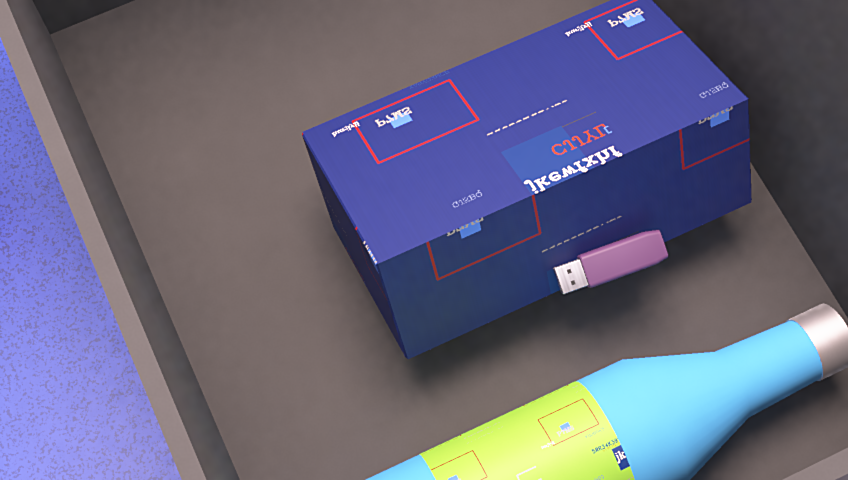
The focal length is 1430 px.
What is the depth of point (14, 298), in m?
0.687
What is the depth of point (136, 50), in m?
0.734
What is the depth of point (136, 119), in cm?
71.9
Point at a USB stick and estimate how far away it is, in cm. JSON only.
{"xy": [611, 261], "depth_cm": 62.4}
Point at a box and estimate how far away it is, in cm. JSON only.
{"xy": [530, 166], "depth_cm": 60.6}
